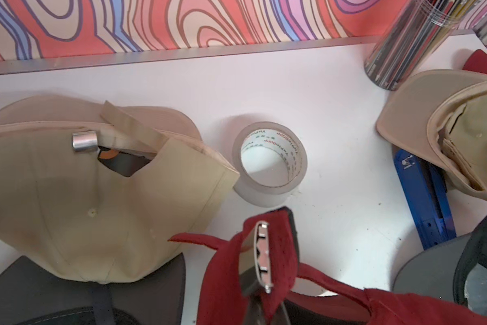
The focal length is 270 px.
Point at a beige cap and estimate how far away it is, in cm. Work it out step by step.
Position in the image: (81, 193)
Opposite edges: (46, 94), (153, 271)
Span in pixels = sqrt((153 - 46)^2 + (271 - 94)^2) = 207 px
Physical span: about 21.5 cm
Depth = focal length * physical span / span in pixels = 270 * 21.5 / 207 = 28.0 cm
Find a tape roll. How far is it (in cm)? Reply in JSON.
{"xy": [269, 159], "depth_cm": 39.4}
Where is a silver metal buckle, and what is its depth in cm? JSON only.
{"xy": [261, 256], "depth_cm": 9.0}
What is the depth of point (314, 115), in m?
0.452
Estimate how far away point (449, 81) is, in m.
0.453
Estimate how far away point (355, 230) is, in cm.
37.8
